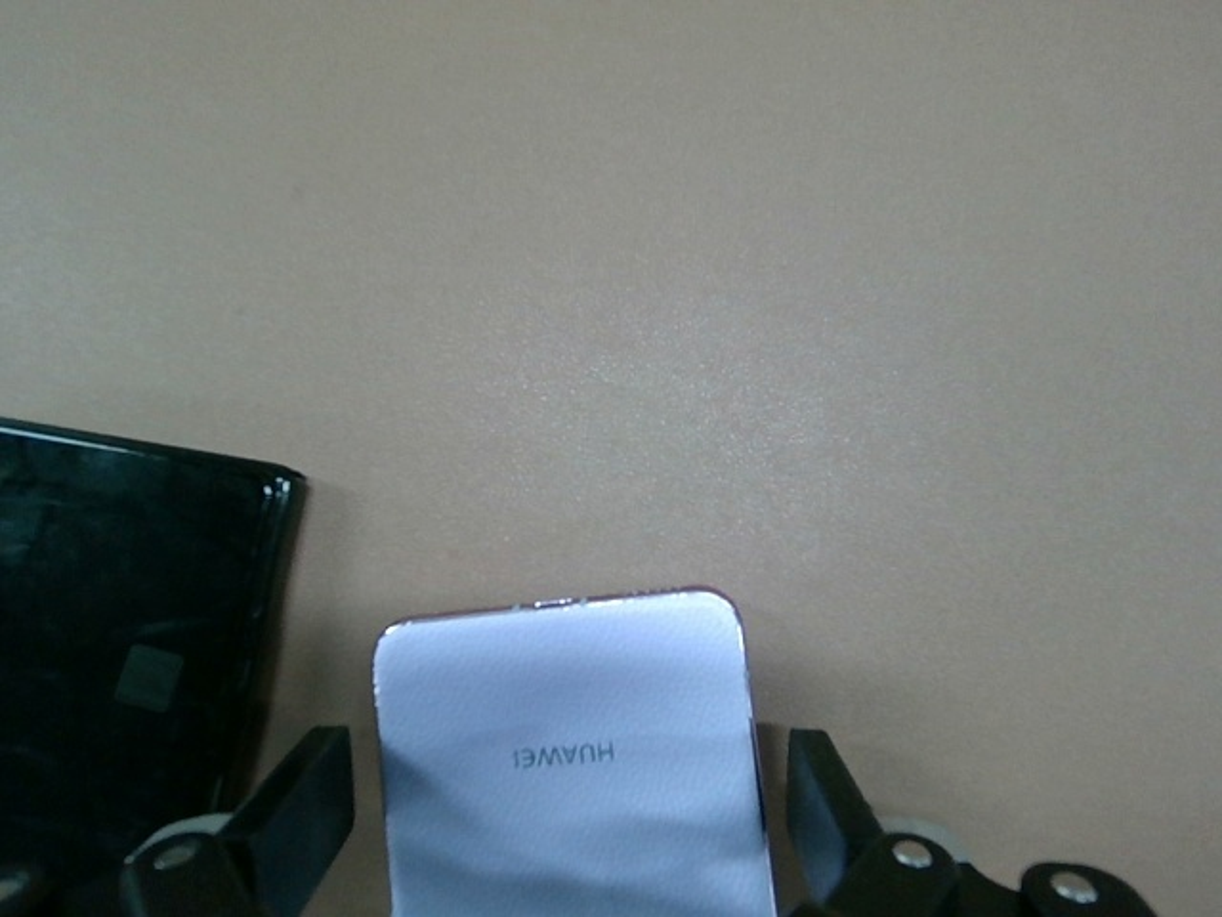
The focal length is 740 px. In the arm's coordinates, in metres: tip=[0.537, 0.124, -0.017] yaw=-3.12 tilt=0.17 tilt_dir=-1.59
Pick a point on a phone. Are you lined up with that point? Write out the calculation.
Phone: pixel (562, 746)
Going straight down, the gripper lands at: (570, 746)
Offset right in the picture ≈ 0.000 m
Offset up in the picture ≈ 0.007 m
Picture right, in the arm's axes = (cos(yaw), sin(yaw)) = (cos(-3.12), sin(-3.12)) = (-1.000, -0.022)
Picture up, in the arm's axes = (-sin(yaw), cos(yaw)) = (0.022, -1.000)
Move = offset right × picture right + offset up × picture up = 0.000 × (-1.000, -0.022) + 0.007 × (0.022, -1.000) = (0.000, -0.007) m
Target = tip + move = (0.537, 0.124) + (0.000, -0.007) = (0.537, 0.117) m
Length of the move = √(0.000² + (-0.007)²) = 0.007 m
Lined up (within 0.02 m)? 0.007 < 0.02, so yes
